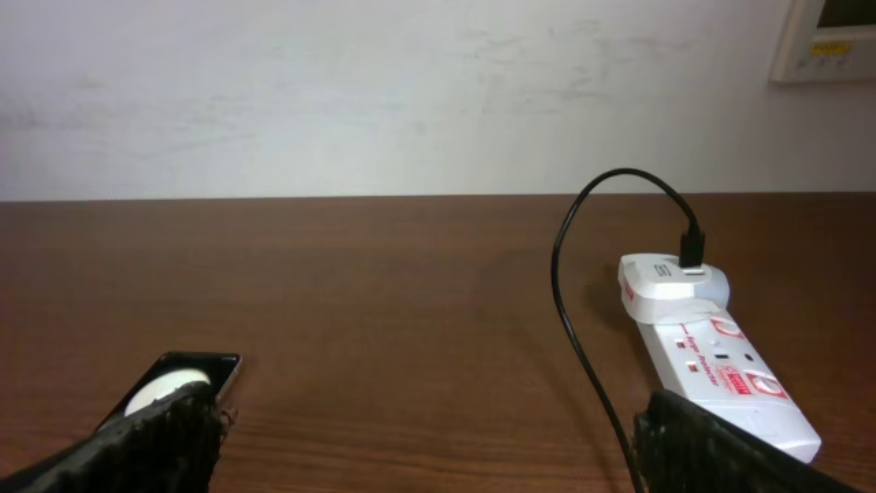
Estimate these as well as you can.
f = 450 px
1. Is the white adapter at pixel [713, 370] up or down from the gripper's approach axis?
Move down.
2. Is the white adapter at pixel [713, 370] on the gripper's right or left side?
I'm going with right.
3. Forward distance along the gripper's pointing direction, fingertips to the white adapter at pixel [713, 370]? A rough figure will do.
That'd be 16 cm.
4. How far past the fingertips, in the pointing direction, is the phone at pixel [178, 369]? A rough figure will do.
Roughly 21 cm.
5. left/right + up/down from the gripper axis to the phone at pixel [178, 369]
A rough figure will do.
The gripper should go 21 cm left and 17 cm down.
